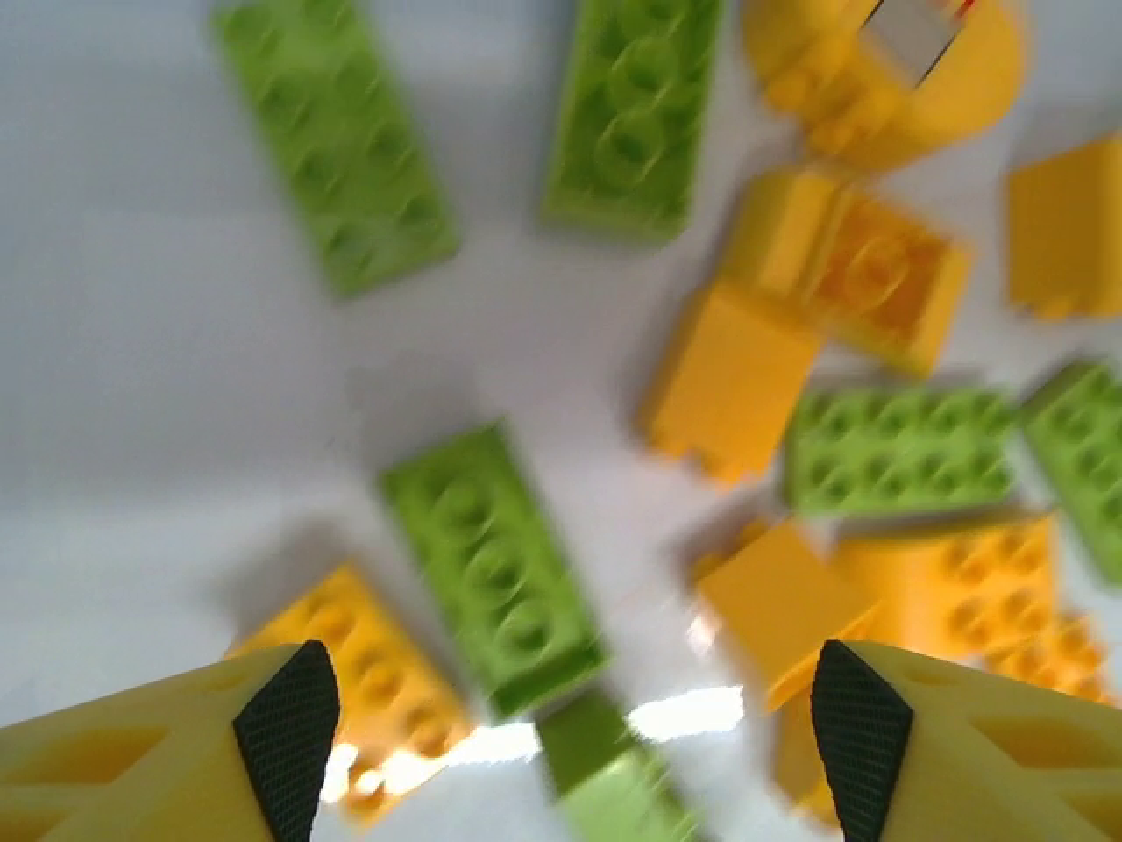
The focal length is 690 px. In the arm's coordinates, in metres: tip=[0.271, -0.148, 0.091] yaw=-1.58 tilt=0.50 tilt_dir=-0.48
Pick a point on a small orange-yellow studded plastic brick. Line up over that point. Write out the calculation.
Small orange-yellow studded plastic brick: at (781, 604)
Going straight down, the gripper lands at: (505, 574)
Gap right in the image ≈ 0.061 m
Gap up in the image ≈ -0.008 m
Image right, in the arm's axes = (cos(yaw), sin(yaw)) = (cos(-1.58), sin(-1.58)) = (-0.009, -1.000)
Image up, in the arm's axes = (-sin(yaw), cos(yaw)) = (1.000, -0.009)
Move = gap right · image right + gap up · image up = 0.061 · (-0.009, -1.000) + (-0.008) · (1.000, -0.009) = (-0.009, -0.061) m
New position = tip + move = (0.271, -0.148) + (-0.009, -0.061) = (0.262, -0.209) m
Distance to move = √((-0.009)² + (-0.061)²) = 0.062 m
Lined up already (within 0.02 m)? 0.062 ≥ 0.02, so no
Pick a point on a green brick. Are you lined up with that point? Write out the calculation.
Green brick: at (305, 60)
Going straight down, the gripper lands at: (505, 574)
Gap right in the image ≈ -0.041 m
Gap up in the image ≈ 0.114 m
Image right, in the arm's axes = (cos(yaw), sin(yaw)) = (cos(-1.58), sin(-1.58)) = (-0.009, -1.000)
Image up, in the arm's axes = (-sin(yaw), cos(yaw)) = (1.000, -0.009)
Move = gap right · image right + gap up · image up = -0.041 · (-0.009, -1.000) + 0.114 · (1.000, -0.009) = (0.114, 0.040) m
New position = tip + move = (0.271, -0.148) + (0.114, 0.040) = (0.385, -0.108) m
Distance to move = √(0.114² + 0.040²) = 0.121 m
Lined up (within 0.02 m)? 0.121 ≥ 0.02, so no
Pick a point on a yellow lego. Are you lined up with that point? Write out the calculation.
Yellow lego: at (1065, 200)
Going straight down, the gripper lands at: (505, 574)
Gap right in the image ≈ 0.144 m
Gap up in the image ≈ 0.089 m
Image right, in the arm's axes = (cos(yaw), sin(yaw)) = (cos(-1.58), sin(-1.58)) = (-0.009, -1.000)
Image up, in the arm's axes = (-sin(yaw), cos(yaw)) = (1.000, -0.009)
Move = gap right · image right + gap up · image up = 0.144 · (-0.009, -1.000) + 0.089 · (1.000, -0.009) = (0.088, -0.145) m
New position = tip + move = (0.271, -0.148) + (0.088, -0.145) = (0.359, -0.293) m
Distance to move = √(0.088² + (-0.145)²) = 0.170 m
Lined up (within 0.02 m)? 0.170 ≥ 0.02, so no
